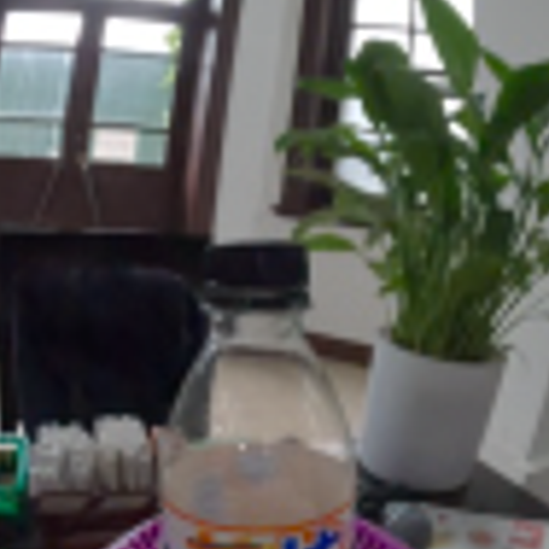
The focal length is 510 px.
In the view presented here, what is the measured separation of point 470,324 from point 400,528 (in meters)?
0.264

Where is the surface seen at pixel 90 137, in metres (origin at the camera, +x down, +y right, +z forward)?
(-0.962, -1.250, 3.267)

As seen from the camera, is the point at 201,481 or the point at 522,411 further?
the point at 522,411

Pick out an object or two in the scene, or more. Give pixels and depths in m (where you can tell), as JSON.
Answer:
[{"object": "wooden door", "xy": [84, 73], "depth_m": 3.161}, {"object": "dark chair", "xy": [137, 318], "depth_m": 0.852}, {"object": "clear plastic bottle", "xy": [259, 481]}]

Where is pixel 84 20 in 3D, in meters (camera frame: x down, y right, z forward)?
(-1.803, -1.295, 3.071)

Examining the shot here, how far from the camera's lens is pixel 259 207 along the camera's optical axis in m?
3.348

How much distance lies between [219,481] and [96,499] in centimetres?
33.5

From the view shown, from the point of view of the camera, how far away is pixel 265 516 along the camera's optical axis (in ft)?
0.320

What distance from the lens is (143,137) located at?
3.394m

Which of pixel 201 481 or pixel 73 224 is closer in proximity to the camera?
pixel 201 481

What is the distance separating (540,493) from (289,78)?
9.473ft

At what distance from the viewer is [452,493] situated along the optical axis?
52.1 cm

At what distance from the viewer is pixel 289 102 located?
3.277 m

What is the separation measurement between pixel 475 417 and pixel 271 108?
3.017 metres

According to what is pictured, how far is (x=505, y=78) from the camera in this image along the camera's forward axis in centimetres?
43.9

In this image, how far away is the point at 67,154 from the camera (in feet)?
10.631

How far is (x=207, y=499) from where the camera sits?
0.326 ft

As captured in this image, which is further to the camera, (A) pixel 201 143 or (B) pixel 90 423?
(A) pixel 201 143
